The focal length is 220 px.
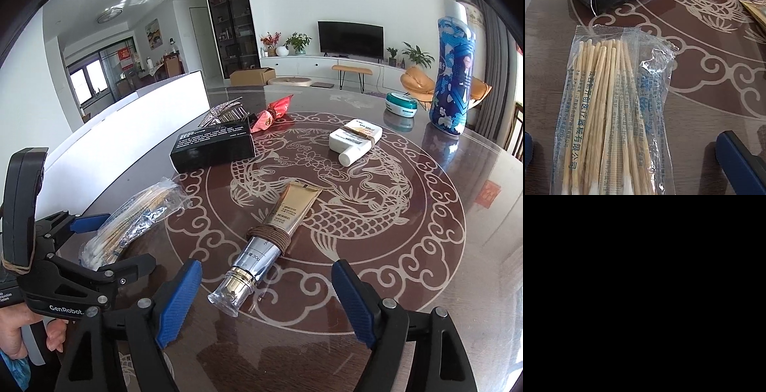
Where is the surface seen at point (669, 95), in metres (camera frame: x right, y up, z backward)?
(0.015, 0.001, -0.136)

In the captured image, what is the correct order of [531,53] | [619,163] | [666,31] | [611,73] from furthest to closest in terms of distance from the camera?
[666,31] → [531,53] → [611,73] → [619,163]

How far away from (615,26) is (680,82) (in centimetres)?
6.7

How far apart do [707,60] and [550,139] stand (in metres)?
0.118

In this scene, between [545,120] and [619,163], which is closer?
[619,163]

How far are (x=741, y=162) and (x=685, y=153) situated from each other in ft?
0.122

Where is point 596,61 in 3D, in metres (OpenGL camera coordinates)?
(-0.028, 0.020, -0.118)

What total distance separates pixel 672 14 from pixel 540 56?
112mm

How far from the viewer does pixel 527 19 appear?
0.523ft

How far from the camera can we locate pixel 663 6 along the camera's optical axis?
17.8cm

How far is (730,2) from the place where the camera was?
192mm

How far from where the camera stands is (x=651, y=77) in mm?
117

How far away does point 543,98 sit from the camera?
0.127m

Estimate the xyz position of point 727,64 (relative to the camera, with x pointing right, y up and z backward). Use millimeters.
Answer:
(61, 23, -152)

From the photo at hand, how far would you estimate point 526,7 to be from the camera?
167mm

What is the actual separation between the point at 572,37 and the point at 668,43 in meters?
0.072

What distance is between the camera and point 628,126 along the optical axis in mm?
100

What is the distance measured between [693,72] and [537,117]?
0.104 meters

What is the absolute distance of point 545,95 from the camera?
128mm

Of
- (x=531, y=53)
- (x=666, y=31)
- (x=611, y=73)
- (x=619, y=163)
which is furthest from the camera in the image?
(x=666, y=31)

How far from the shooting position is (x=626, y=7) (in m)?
0.173

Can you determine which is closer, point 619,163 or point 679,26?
point 619,163
